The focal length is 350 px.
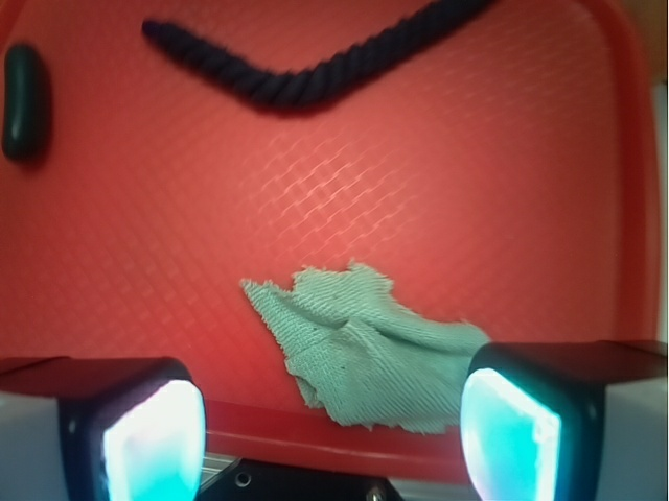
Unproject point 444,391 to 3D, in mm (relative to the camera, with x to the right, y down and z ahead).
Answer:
(55, 60, 148)

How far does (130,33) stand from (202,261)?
130 millimetres

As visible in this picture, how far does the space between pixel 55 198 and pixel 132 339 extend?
82 millimetres

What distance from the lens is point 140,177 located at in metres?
0.168

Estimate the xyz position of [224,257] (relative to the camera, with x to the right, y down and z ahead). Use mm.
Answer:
(-45, 1, 165)

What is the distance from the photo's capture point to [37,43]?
174mm

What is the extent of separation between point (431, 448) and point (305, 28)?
8.39 inches

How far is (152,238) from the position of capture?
0.167m

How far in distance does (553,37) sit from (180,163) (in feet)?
0.701

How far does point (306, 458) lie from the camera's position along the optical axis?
0.476 feet

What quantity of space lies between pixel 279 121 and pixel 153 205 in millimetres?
75

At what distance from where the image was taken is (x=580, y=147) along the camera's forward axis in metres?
0.171

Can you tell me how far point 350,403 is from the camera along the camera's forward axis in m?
0.147

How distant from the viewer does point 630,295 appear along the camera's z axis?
158mm

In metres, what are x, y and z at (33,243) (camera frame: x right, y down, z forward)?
(-0.145, -0.006, 0.166)

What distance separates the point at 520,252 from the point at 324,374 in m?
0.111

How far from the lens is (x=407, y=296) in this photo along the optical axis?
6.39 inches

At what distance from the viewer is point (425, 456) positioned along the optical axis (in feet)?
0.480
